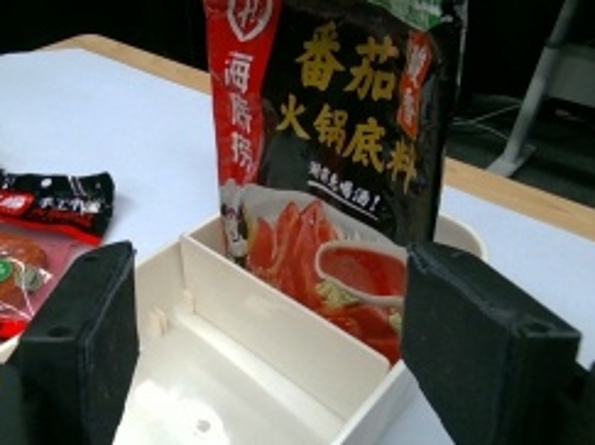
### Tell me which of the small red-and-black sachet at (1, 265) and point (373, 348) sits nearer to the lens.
point (373, 348)

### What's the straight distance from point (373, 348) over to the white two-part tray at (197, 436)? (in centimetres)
9.5 cm

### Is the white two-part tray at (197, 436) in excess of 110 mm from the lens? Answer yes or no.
yes

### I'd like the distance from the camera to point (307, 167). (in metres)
0.231 m

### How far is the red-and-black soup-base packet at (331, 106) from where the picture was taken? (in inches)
8.5 in

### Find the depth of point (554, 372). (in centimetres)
7.3 cm

